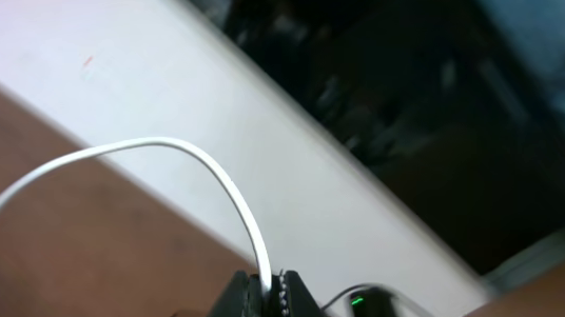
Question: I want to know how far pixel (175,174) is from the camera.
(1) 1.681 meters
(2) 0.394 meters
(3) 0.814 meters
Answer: (3) 0.814 meters

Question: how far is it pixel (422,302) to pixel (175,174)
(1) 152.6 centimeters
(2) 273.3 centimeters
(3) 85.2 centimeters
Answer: (3) 85.2 centimeters

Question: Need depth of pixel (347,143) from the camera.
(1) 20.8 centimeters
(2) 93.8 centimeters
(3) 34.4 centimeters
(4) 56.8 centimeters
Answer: (2) 93.8 centimeters

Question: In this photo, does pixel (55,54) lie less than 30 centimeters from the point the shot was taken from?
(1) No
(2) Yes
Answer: (1) No

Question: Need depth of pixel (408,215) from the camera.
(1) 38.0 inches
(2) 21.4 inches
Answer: (1) 38.0 inches

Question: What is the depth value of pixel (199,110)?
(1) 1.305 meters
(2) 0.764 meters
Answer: (2) 0.764 meters

